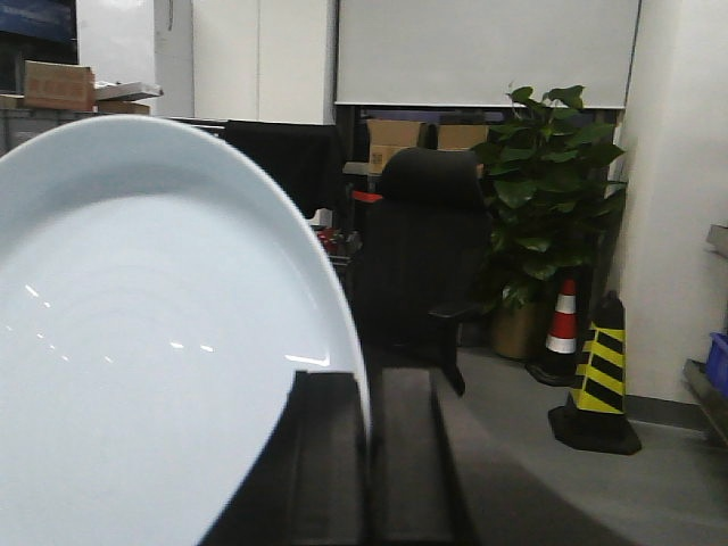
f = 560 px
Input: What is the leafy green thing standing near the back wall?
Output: a potted plant
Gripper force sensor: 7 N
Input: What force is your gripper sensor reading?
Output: 7 N
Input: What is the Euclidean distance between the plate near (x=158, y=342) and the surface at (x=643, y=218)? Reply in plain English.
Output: Best guess: 2.34 meters.
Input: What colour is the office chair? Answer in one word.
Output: black
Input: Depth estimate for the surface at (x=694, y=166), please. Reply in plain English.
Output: It's 2.15 meters away.
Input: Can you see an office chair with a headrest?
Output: yes, there is one
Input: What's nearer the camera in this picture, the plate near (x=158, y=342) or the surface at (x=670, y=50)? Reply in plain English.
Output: That's the plate near (x=158, y=342).
